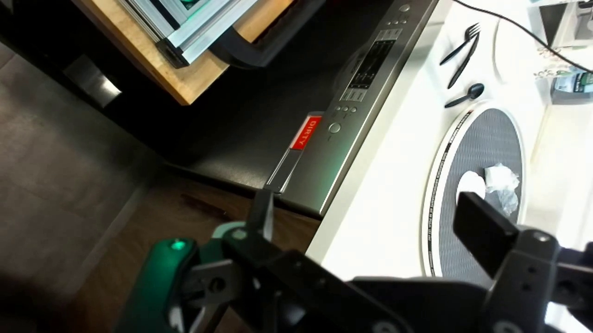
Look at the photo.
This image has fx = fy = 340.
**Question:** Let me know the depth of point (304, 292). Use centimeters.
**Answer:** 8.2 cm

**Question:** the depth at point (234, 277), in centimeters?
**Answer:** 11.4 cm

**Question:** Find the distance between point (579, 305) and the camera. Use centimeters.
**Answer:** 11.3 cm

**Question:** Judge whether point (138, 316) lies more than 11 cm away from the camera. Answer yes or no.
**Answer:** no

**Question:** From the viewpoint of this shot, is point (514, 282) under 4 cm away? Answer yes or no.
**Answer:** no

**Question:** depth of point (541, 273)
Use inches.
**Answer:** 3.6 in

